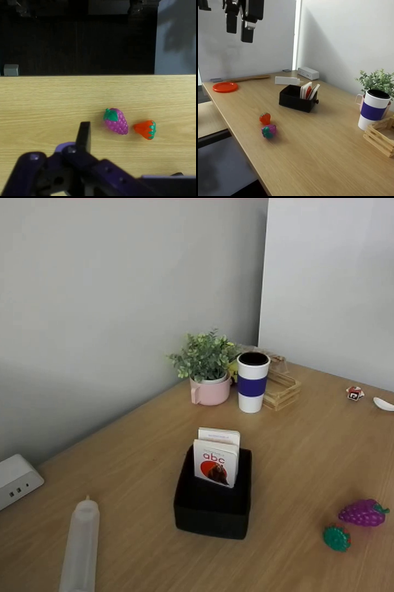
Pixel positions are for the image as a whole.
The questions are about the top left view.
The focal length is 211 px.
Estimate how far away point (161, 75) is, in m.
0.491
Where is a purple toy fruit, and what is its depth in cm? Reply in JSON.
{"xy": [118, 123], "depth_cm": 46.4}
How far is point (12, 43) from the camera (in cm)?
117.8
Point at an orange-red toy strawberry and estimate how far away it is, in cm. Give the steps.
Position in the image: (143, 129)
Endpoints: (134, 129), (156, 129)
Size in the image = 156 - 134 = 22 px
Physical size ~ 5.1 cm
Depth = focal length * physical size / size in the image = 211 * 5.1 / 22 = 48.9 cm
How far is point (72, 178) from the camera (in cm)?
11.6
